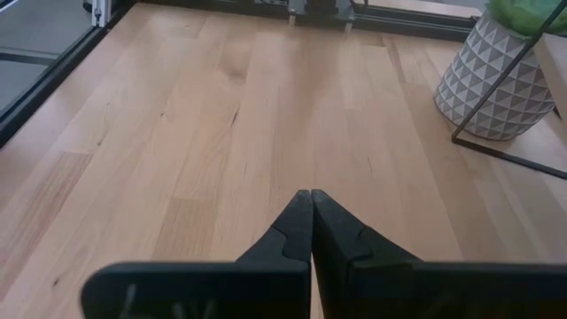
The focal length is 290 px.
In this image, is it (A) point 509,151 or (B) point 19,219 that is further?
(A) point 509,151

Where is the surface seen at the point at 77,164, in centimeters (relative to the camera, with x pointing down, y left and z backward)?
(0.7, 20.8, -29.0)

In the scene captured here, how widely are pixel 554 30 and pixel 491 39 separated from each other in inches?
2.38

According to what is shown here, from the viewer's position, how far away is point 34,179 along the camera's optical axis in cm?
27.4

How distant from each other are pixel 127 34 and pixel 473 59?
1.633 feet

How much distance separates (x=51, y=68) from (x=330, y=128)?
37.3 centimetres

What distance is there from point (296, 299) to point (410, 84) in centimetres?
47.2

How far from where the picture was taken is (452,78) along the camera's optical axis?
1.245 feet

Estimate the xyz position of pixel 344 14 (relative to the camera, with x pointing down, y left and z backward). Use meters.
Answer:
(-0.265, -0.114, -0.530)

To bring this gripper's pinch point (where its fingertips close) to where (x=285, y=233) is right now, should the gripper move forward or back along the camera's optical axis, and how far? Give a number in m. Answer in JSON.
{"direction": "back", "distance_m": 0.038}

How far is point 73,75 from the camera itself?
14.87 inches

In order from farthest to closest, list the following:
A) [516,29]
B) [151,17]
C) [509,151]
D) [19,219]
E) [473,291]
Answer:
1. [151,17]
2. [509,151]
3. [516,29]
4. [19,219]
5. [473,291]

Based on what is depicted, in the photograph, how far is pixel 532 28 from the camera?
0.28 meters

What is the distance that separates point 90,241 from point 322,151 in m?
0.24

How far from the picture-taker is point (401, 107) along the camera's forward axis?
405 mm

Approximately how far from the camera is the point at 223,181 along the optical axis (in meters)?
0.29

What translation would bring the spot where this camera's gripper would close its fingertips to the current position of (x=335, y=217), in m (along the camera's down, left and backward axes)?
(-0.002, -0.004, 0.028)

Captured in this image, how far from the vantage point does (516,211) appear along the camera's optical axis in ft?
1.01

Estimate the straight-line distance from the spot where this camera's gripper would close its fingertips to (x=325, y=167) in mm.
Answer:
216

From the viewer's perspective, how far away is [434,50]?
1.714 feet

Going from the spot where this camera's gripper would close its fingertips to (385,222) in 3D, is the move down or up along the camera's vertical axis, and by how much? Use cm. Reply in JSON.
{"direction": "down", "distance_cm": 4.6}

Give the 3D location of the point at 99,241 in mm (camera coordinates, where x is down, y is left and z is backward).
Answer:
(71, 155, -242)

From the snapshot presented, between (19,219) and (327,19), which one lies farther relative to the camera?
(327,19)

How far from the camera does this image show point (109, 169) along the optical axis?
29.0 centimetres

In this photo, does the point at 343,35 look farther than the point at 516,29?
Yes

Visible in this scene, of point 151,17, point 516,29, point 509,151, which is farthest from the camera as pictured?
point 151,17

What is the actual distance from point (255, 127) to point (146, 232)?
16.6cm
